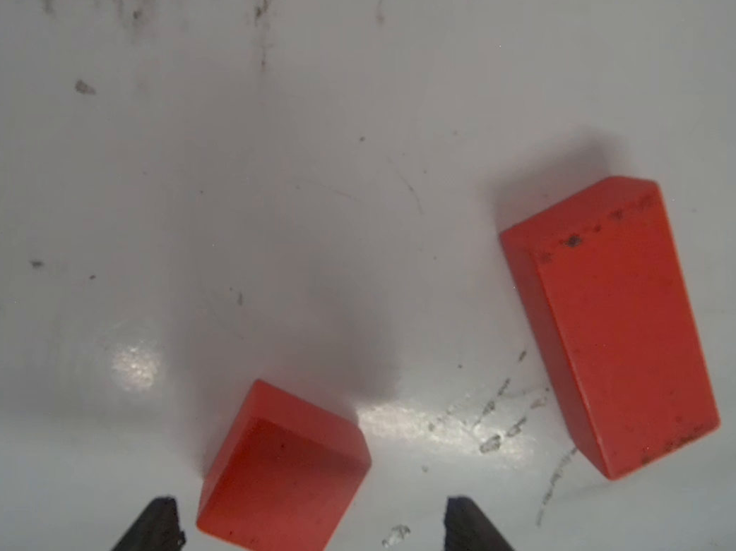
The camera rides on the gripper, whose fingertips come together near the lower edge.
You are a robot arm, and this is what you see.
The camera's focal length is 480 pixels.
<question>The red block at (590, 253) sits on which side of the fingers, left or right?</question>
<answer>right</answer>
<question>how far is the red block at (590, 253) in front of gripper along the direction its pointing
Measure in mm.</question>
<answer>25mm</answer>
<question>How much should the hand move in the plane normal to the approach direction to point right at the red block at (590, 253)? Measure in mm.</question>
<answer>right: 57mm, up: 45mm</answer>
